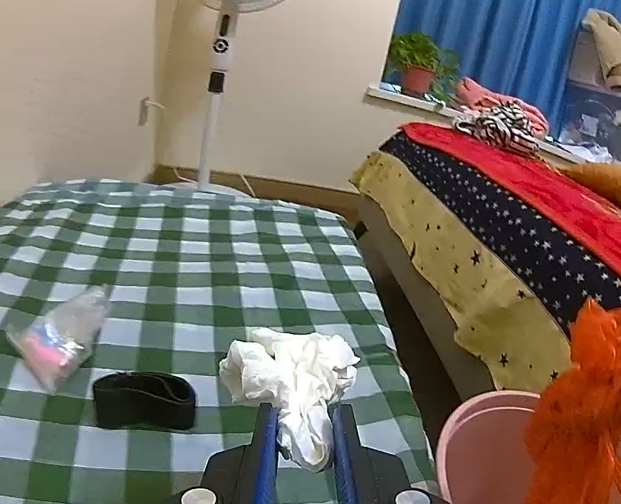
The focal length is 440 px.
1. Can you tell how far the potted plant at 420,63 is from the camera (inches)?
Roughly 68.4 in.
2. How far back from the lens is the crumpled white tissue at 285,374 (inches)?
5.1 in.
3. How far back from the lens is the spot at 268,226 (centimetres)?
I'd estimate 56.8 cm.
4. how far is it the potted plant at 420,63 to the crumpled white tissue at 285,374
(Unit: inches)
Somewhere around 74.2 in.
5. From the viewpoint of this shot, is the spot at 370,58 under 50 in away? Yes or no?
no
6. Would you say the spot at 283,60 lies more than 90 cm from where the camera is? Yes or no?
yes
